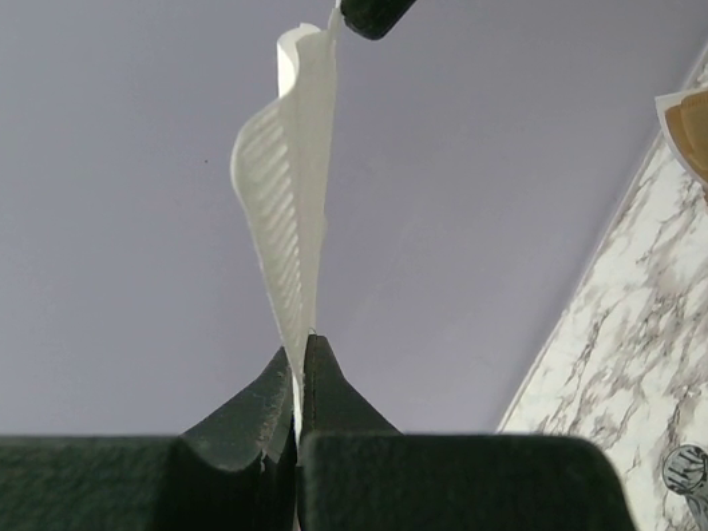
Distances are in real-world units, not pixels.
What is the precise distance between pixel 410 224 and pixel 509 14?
30.9 centimetres

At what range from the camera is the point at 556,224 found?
72.2cm

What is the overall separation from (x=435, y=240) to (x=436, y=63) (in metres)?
0.228

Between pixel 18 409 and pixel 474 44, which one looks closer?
pixel 18 409

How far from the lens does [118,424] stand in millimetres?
616

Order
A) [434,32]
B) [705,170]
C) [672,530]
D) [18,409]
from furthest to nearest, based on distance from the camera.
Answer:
[434,32]
[18,409]
[672,530]
[705,170]

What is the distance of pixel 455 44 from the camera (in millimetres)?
693

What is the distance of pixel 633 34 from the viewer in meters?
0.738

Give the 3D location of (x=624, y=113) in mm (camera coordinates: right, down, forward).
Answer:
(371, -209, 737)

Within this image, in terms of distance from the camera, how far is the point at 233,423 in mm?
84

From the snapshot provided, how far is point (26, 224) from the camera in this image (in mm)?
585

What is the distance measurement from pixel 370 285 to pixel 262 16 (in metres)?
0.350

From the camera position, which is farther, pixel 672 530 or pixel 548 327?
pixel 548 327

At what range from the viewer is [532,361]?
70.9 cm

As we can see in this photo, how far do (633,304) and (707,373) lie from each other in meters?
0.142

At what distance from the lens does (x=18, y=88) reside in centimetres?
57.8

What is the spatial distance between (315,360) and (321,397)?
25 mm

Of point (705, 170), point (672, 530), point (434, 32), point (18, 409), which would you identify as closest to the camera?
point (705, 170)

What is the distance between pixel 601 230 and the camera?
724mm

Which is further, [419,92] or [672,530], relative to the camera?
[419,92]

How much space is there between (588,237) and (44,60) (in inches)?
28.07

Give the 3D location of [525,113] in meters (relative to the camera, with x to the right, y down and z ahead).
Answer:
(0.227, -0.203, 0.712)

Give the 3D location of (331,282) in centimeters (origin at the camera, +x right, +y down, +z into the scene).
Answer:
(-3.0, 2.2, 66.9)
